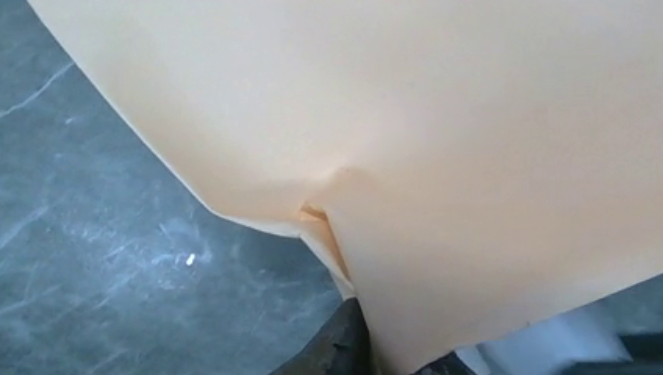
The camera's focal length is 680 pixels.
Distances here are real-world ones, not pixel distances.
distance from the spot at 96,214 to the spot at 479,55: 17 cm.
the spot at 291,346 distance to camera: 29 cm.
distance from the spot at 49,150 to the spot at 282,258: 10 cm.
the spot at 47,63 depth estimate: 28 cm.
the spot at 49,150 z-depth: 28 cm.
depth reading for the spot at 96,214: 29 cm.
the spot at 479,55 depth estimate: 27 cm.
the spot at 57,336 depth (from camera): 30 cm.
